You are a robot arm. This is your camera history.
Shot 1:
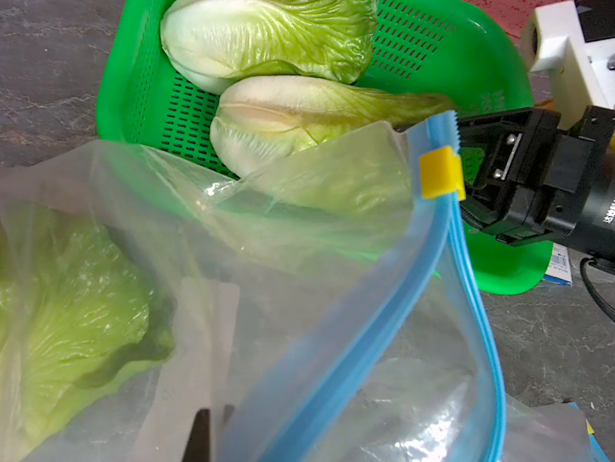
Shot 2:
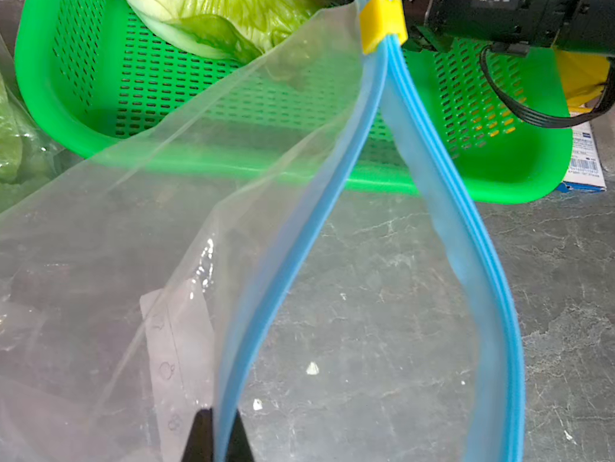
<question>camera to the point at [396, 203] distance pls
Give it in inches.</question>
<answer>approximately 15 in</answer>
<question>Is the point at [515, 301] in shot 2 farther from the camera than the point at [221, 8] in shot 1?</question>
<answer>yes</answer>
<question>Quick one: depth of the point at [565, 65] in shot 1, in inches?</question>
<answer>approximately 11 in</answer>
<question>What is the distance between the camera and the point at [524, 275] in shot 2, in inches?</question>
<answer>approximately 16 in</answer>
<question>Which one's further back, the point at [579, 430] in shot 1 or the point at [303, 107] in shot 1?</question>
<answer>the point at [579, 430] in shot 1</answer>
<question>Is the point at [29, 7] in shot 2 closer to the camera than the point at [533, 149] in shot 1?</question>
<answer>yes</answer>
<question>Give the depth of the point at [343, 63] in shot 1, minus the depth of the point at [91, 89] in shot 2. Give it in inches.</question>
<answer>2 in</answer>
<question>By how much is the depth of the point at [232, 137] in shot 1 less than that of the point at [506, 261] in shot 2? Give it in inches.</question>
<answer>4 in</answer>
